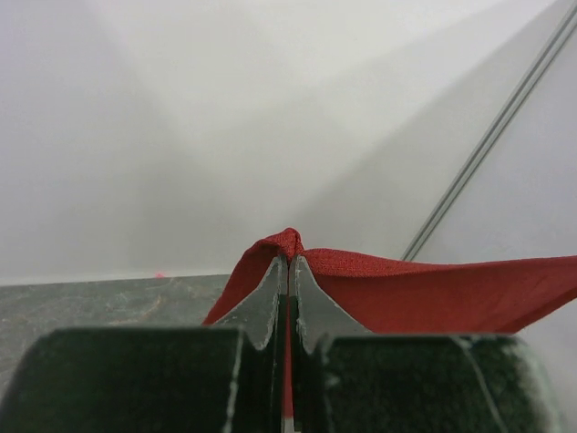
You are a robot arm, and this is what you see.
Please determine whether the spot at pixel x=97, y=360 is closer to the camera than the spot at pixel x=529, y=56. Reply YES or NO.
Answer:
YES.
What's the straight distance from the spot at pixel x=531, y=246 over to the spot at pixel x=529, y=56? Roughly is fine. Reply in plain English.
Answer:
That's roughly 0.45 meters.
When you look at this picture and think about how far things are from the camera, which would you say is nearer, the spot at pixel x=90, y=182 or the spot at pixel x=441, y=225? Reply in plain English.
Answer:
Looks like the spot at pixel x=90, y=182.
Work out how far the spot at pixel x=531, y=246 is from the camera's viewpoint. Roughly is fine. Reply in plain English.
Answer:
Estimated at 0.85 meters.
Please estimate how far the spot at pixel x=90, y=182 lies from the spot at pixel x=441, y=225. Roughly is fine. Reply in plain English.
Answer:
Estimated: 0.94 meters.
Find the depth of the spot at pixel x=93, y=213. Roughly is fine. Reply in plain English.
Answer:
0.70 meters or so.
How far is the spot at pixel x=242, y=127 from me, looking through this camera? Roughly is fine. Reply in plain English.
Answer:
It's 0.69 meters away.
